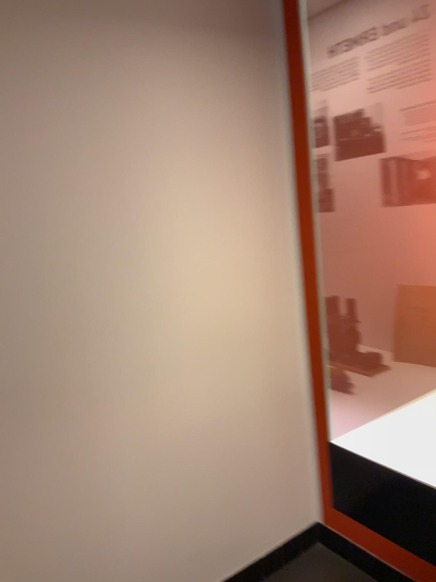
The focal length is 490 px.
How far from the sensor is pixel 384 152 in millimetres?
1477

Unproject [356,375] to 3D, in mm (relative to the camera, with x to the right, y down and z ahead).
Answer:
(487, 315, 1698)

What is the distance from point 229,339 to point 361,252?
533 millimetres

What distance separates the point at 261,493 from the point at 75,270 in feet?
3.61

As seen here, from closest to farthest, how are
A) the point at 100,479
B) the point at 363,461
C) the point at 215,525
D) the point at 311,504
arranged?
the point at 363,461, the point at 100,479, the point at 215,525, the point at 311,504

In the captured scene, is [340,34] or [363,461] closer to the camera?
[363,461]

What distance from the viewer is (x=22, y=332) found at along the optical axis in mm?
1305

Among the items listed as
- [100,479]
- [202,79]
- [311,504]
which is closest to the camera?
[100,479]

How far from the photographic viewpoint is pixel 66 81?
4.34 feet

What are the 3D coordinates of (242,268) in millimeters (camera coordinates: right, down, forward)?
(92, -58, 1720)

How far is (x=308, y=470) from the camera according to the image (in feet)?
6.40

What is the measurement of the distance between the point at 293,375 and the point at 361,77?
1071 mm

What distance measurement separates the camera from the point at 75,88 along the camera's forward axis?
4.40 feet

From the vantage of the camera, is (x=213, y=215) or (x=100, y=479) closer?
(x=100, y=479)

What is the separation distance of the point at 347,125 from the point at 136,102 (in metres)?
0.67

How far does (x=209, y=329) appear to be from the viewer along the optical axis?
1.65 metres

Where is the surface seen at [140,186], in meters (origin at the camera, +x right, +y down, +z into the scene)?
(-0.23, -0.30, 1.48)

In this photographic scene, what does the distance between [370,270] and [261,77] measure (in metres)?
0.77

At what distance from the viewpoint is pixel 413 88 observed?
1.36 m

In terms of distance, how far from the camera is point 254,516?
1.82 meters

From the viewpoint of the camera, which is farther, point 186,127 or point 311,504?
point 311,504

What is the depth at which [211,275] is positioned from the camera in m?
1.64

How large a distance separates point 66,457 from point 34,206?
0.71 meters
